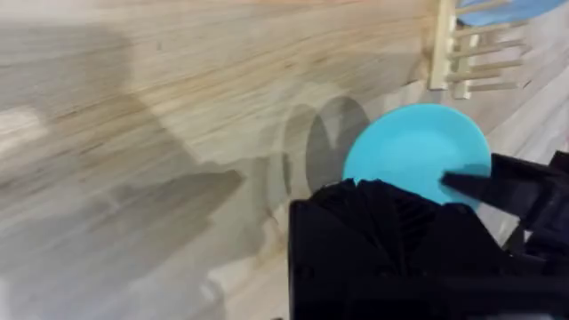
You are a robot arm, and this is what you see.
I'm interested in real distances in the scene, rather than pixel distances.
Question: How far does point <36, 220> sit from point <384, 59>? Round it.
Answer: Approx. 32 cm

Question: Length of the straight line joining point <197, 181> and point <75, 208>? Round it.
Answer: Approx. 7 cm

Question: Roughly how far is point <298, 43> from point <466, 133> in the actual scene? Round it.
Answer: Approx. 14 cm

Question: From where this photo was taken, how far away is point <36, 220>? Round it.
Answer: Approx. 17 cm

